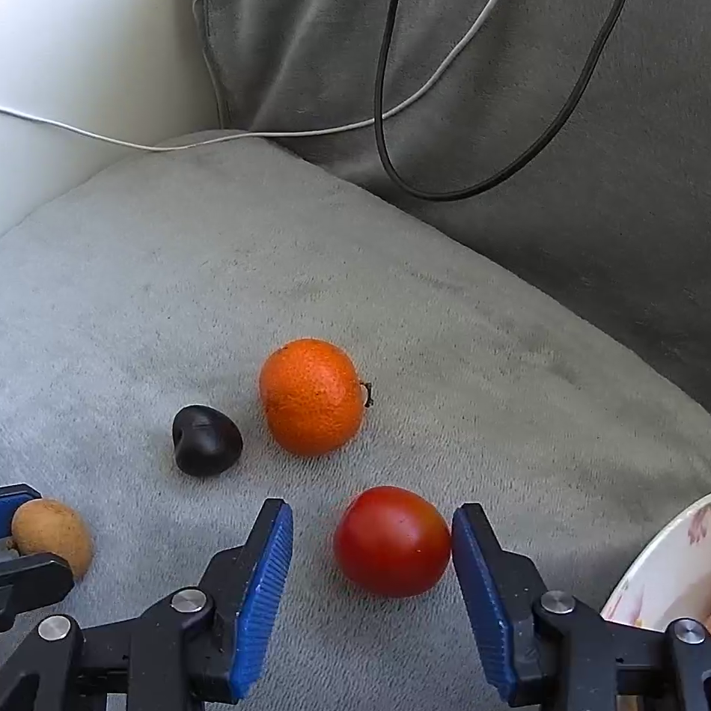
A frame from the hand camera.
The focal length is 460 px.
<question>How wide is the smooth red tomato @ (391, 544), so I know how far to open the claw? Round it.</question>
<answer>About 0.03 m</answer>
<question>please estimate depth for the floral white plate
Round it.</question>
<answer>About 0.11 m</answer>
